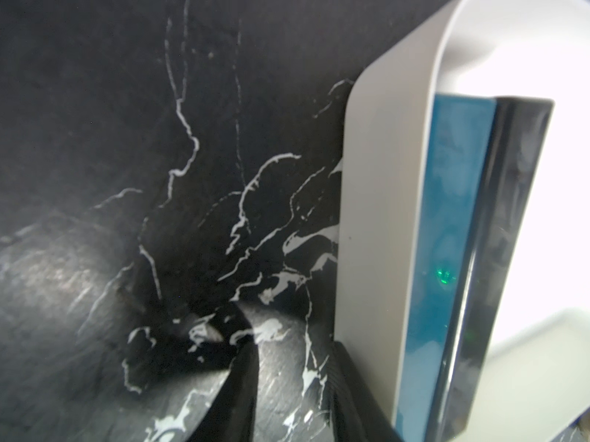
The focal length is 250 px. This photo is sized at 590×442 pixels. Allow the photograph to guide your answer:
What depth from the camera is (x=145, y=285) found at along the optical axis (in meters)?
0.08

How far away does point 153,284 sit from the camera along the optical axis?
78 mm

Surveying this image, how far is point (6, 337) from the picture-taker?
66 mm

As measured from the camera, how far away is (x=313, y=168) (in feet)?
0.30

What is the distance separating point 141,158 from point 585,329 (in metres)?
0.32

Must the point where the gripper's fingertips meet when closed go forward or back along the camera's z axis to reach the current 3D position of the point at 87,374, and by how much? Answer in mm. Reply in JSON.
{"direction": "back", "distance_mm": 20}

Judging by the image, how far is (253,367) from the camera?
8.5 cm

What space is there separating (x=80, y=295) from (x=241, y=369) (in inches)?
1.99

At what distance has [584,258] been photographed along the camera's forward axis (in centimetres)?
19.9

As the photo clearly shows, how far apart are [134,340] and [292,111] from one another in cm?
8.6

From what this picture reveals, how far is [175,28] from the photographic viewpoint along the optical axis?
0.214 feet

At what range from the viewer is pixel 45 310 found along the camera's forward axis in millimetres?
68

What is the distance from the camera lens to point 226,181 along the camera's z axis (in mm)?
79

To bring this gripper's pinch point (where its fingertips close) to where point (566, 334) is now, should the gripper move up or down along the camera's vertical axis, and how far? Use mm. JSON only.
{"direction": "down", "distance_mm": 34}

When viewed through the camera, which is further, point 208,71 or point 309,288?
point 309,288

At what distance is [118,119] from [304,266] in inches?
2.89

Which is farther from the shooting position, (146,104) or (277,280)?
(277,280)

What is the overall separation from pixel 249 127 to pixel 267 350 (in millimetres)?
80

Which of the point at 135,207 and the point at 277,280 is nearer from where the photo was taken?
the point at 135,207

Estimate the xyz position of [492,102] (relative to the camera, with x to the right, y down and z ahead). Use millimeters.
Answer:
(56, -32, 70)

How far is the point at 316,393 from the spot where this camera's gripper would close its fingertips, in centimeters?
3.6

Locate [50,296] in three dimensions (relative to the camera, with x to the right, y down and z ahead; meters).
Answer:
(-0.067, 0.019, 0.068)

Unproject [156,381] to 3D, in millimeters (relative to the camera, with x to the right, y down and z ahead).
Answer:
(-47, 51, 85)

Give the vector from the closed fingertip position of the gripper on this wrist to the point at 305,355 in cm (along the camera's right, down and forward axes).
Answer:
(0.4, 0.7, 1.3)

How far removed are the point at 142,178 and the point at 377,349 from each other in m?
0.09
